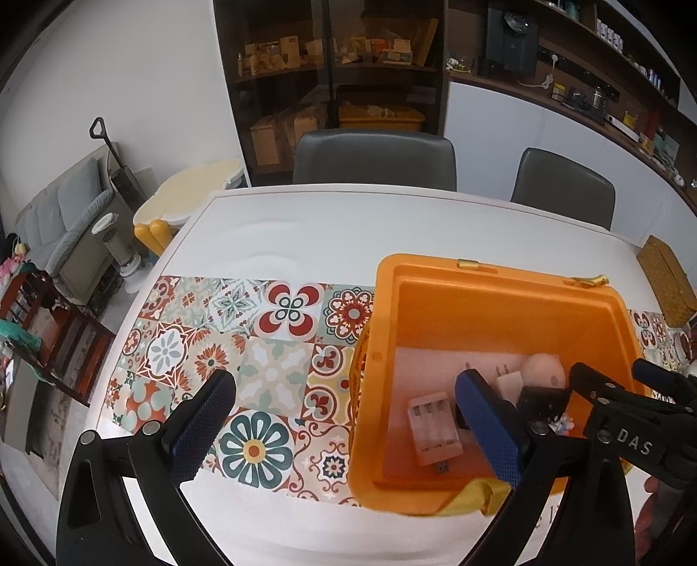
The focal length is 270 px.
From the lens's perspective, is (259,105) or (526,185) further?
(259,105)

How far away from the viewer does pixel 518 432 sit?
2.48 inches

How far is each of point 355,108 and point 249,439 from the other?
4.199ft

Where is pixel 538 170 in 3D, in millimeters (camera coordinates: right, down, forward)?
(485, -315, 489)

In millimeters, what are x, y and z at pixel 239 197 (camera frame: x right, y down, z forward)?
(-255, -240, 581)

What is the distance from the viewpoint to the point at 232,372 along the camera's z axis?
31.8cm

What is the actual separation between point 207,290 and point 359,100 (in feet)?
3.946

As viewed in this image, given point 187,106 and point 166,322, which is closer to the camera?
point 166,322

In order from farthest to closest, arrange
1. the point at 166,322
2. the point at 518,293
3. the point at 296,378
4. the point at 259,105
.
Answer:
the point at 259,105, the point at 166,322, the point at 296,378, the point at 518,293

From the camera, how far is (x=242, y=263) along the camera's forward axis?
43.9 centimetres

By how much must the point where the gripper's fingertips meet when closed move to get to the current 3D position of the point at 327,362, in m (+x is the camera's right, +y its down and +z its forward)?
(-0.021, 0.048, 0.193)

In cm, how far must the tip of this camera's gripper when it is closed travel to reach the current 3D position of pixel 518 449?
9.0

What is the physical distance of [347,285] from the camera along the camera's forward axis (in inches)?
15.63

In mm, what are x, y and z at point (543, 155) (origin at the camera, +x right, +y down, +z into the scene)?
(503, -356, 468)

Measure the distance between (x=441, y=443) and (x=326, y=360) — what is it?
0.169m

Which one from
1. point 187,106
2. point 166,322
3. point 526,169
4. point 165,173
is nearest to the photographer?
point 166,322

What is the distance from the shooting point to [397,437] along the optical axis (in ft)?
0.830

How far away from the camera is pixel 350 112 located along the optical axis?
3.186 feet

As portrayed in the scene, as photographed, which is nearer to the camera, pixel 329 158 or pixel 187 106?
pixel 329 158

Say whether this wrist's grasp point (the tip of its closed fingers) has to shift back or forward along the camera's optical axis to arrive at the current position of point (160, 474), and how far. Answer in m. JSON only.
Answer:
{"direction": "back", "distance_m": 0.085}

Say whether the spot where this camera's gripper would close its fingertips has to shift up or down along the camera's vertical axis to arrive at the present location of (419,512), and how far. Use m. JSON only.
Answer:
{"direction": "down", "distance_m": 0.085}

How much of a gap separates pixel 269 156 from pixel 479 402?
1.308m

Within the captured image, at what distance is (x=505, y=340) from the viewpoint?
273 mm

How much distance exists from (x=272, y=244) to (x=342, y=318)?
0.663ft

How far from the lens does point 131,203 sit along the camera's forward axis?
52.11 inches

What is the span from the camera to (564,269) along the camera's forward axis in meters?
0.400

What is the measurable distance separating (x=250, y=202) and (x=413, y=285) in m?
0.478
